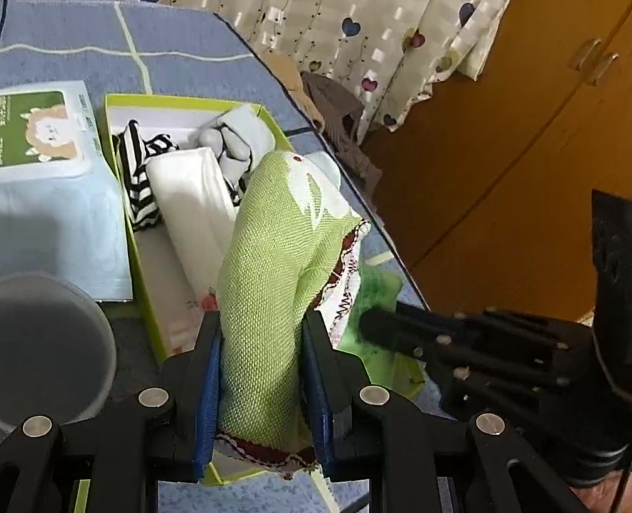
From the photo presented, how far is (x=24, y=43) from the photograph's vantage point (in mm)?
275

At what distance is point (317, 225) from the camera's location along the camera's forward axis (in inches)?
5.42

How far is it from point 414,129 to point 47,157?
1.00 metres

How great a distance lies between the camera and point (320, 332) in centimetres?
10.7

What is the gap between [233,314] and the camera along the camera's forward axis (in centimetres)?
10.5

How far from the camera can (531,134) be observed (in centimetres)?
79.3

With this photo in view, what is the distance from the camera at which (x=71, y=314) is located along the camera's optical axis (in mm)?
134

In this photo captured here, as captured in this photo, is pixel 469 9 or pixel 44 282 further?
pixel 469 9

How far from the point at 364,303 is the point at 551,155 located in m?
0.82

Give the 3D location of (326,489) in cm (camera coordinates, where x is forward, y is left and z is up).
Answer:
(19.8, -1.1, -13.8)

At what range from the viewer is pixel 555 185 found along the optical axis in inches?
30.63

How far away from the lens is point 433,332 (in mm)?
184

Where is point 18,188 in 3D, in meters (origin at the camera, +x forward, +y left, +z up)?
(0.133, 0.132, 0.029)

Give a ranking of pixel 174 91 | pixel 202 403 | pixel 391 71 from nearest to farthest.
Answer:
1. pixel 202 403
2. pixel 174 91
3. pixel 391 71

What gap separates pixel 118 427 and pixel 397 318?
0.503ft

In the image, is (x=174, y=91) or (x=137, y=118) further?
(x=174, y=91)

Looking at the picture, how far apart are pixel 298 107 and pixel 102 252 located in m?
0.31

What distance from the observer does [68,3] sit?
1.158 feet

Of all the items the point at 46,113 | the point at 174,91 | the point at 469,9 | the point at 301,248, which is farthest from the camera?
the point at 469,9

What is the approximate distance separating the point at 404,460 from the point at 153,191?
0.22 m

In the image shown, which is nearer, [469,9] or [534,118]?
[469,9]

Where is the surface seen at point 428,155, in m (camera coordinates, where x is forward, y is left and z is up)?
(1.009, -0.316, 0.270)

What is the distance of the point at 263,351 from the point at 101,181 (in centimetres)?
12.8
